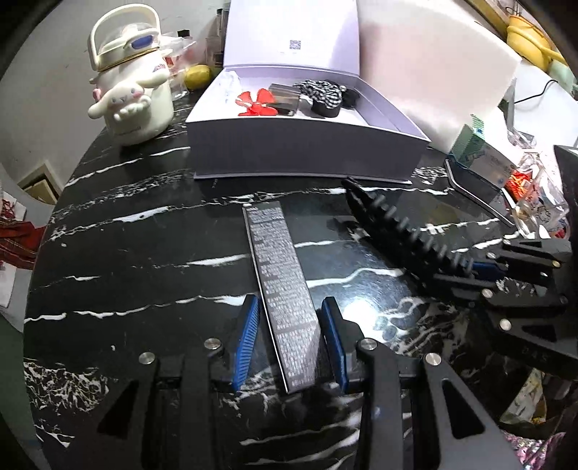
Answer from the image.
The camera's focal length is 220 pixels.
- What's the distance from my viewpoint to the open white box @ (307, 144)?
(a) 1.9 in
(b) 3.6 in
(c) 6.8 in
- (c)
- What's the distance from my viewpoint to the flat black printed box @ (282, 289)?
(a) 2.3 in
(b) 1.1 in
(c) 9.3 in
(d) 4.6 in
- (d)
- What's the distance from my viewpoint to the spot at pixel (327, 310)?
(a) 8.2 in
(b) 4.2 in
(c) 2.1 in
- (b)
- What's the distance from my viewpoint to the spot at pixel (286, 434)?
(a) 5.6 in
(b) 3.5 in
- (b)
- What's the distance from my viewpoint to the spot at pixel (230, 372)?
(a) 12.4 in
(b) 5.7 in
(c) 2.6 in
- (c)
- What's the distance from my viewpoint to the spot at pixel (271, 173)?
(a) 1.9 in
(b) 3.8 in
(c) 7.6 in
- (c)
